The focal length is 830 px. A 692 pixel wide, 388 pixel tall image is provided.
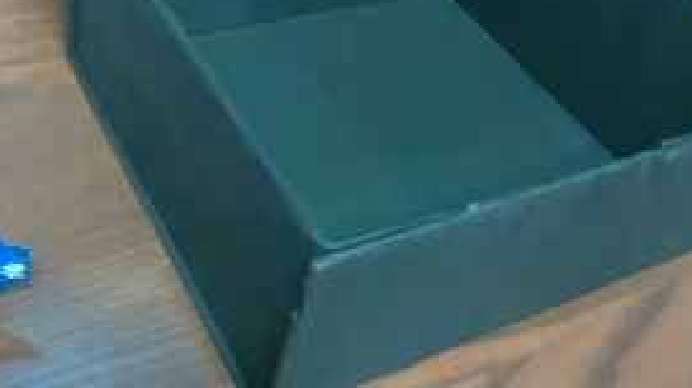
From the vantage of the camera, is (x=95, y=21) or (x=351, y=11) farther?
(x=351, y=11)

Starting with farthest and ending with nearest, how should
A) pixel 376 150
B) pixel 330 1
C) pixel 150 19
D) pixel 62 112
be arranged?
pixel 330 1 > pixel 376 150 > pixel 62 112 > pixel 150 19

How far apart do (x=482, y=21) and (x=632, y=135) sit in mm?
96

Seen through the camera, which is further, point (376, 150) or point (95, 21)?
point (376, 150)

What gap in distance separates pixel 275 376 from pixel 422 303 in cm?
4.7

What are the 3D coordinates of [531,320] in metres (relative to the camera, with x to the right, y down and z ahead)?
(0.063, 0.044, 0.295)

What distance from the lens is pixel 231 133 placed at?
0.213 meters

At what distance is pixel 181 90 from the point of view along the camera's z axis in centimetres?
23.5

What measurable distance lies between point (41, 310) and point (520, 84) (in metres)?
0.235

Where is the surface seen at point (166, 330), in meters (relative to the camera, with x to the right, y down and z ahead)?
(-0.058, 0.043, 0.256)

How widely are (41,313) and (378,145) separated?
0.492 feet

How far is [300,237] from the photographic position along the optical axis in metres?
0.193

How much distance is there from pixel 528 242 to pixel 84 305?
13.8 centimetres

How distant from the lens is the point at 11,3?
13.86 inches

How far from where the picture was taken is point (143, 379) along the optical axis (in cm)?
24.3

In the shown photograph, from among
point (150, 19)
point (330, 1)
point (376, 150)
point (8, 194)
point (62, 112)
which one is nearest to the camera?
point (150, 19)

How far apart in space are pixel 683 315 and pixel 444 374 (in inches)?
3.94

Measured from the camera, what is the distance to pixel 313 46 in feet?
1.222

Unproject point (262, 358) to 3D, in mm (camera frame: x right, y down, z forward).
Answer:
(-24, 46, 229)

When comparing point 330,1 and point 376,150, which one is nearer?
point 376,150

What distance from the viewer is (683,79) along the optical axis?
0.324m

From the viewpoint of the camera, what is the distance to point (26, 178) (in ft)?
0.937

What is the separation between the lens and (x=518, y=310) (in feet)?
0.933
